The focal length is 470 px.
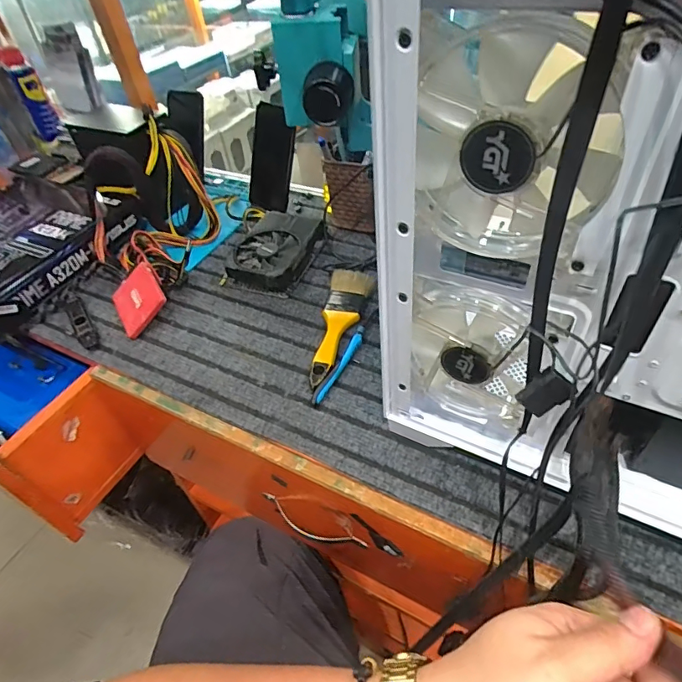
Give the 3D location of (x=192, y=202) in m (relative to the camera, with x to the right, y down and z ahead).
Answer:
(-0.241, -0.224, 0.756)

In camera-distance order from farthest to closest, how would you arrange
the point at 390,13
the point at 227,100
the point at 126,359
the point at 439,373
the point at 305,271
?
the point at 227,100
the point at 305,271
the point at 126,359
the point at 439,373
the point at 390,13

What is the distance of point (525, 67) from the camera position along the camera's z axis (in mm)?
231

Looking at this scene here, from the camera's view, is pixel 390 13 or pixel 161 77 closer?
pixel 390 13

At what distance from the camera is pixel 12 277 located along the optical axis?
0.626 m

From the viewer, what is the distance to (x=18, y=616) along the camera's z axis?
1.186 m

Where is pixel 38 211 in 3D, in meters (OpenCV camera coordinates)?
(-0.494, -0.211, 0.763)

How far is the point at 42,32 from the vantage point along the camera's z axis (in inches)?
34.36

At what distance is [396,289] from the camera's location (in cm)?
34.1

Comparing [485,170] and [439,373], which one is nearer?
[485,170]

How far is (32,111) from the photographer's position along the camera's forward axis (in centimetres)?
100.7

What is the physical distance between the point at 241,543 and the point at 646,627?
45.2 centimetres

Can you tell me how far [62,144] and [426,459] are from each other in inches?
37.83

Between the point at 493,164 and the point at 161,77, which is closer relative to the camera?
the point at 493,164

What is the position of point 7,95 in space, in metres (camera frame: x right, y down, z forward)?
(-0.715, -0.527, 1.000)

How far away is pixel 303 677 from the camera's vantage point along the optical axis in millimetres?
295

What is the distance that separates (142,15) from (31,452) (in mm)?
1694

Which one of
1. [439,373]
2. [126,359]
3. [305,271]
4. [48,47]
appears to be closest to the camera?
[439,373]

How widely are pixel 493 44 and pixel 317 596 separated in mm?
551

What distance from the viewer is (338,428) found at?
482 mm

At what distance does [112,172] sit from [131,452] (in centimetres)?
41.9

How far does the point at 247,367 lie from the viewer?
0.555 meters

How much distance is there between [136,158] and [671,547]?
31.15 inches
